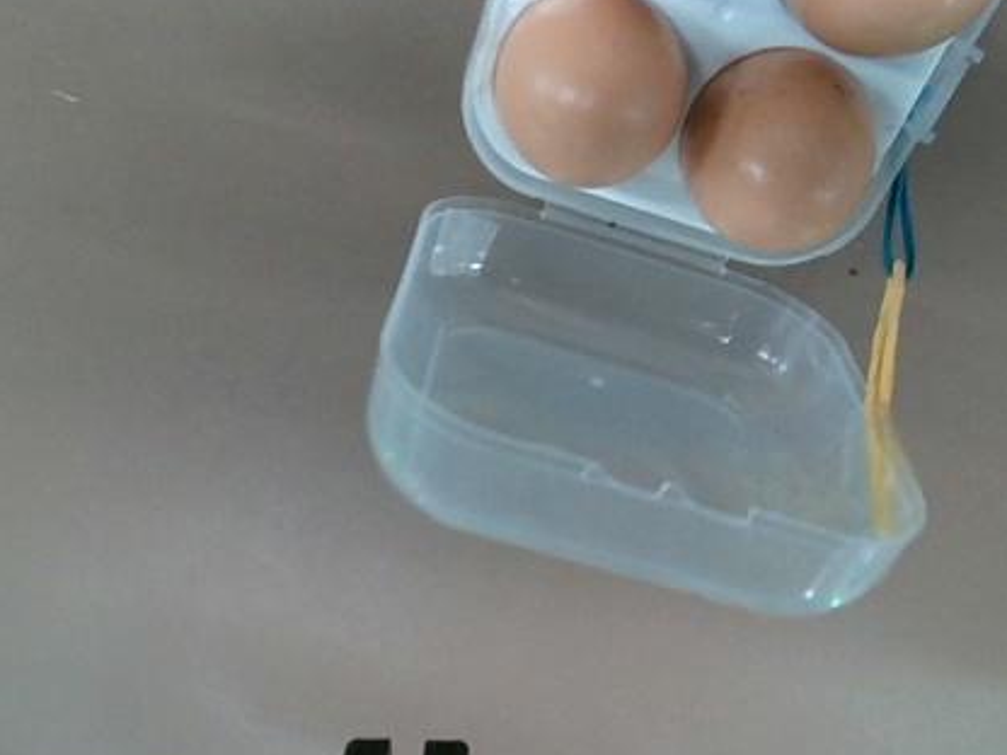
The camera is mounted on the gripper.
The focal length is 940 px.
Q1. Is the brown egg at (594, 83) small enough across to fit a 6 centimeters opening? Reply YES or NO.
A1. YES

